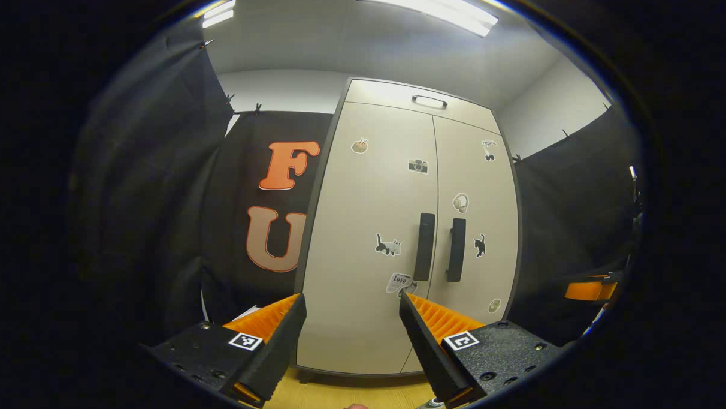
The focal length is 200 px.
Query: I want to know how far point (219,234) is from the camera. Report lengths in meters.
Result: The camera sees point (219,234) at a depth of 0.685 m.
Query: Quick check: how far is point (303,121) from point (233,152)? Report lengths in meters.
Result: Taking depth into account, point (303,121) and point (233,152) are 0.445 m apart.
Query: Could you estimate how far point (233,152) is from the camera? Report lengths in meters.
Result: Point (233,152) has a depth from the camera of 0.792 m.
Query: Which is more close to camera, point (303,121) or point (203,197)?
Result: Between point (303,121) and point (203,197), the one closer to the camera is point (203,197).
